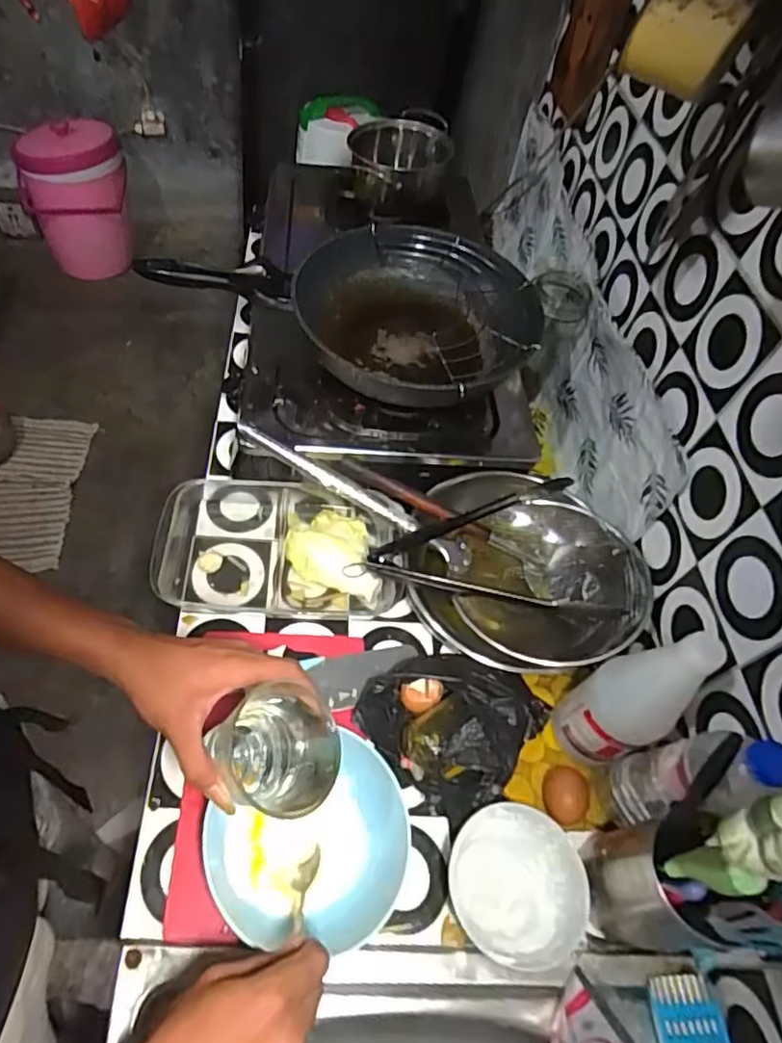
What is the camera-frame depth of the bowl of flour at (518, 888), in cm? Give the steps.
Edge pixels: (518, 803), (518, 972)
Actual span parallel to the image plane ≈ 15.2 cm
Span in pixels = 972 - 803 = 169 px
Focal length ≈ 610 px
Distance from the camera = focal length · actual span / span in pixels = 610 · 15.2 / 169 = 54.9 cm
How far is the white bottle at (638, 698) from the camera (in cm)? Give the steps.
Edge pixels: (550, 722), (724, 662)
Actual span parallel to the image plane ≈ 17.1 cm
Span in pixels = √((724 - 550)² + (722 - 662)²) = 184 px
Distance from the camera = focal length · actual span / span in pixels = 610 · 17.1 / 184 = 56.7 cm
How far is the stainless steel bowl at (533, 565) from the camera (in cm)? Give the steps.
Edge pixels: (408, 588), (652, 588)
Actual span parallel to the image plane ≈ 28.2 cm
Span in pixels = 652 - 408 = 244 px
Distance from the camera = focal length · actual span / span in pixels = 610 · 28.2 / 244 = 70.5 cm
